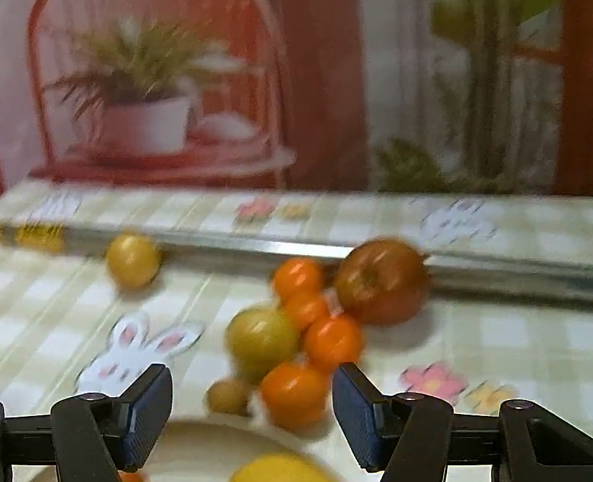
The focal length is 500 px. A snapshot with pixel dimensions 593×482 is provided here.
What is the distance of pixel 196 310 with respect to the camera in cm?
38.4

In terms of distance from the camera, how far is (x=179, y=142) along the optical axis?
29.37 inches

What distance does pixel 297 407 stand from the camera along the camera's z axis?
0.270 m

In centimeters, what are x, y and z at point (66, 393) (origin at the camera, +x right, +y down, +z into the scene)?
(-16.0, 10.7, 31.1)

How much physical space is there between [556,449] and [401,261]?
25.2 centimetres

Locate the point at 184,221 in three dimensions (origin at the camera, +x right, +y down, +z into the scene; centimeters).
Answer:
(-11.7, -2.0, 51.2)

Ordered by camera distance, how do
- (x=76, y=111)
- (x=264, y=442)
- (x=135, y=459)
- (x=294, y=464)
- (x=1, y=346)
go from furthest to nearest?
(x=76, y=111)
(x=1, y=346)
(x=264, y=442)
(x=294, y=464)
(x=135, y=459)

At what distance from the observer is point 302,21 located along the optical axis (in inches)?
24.75

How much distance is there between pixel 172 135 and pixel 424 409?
0.706 meters

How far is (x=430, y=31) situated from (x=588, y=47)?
233 mm

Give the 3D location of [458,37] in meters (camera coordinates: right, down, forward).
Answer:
(0.220, -0.272, 0.608)

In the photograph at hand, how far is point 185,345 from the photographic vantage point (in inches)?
13.79

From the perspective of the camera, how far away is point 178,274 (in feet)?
1.399

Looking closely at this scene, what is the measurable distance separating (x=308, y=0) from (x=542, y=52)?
12.86 inches

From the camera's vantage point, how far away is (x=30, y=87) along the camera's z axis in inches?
28.24

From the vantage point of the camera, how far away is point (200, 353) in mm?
342

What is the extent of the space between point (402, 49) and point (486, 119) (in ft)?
0.508

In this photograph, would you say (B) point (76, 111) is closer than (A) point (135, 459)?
No

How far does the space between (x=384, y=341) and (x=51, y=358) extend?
0.816ft

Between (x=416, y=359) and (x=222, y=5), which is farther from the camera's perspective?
(x=222, y=5)

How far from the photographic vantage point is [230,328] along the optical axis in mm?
317

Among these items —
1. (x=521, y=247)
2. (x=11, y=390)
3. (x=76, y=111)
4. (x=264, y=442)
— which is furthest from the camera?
(x=76, y=111)

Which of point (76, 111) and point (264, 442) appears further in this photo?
point (76, 111)
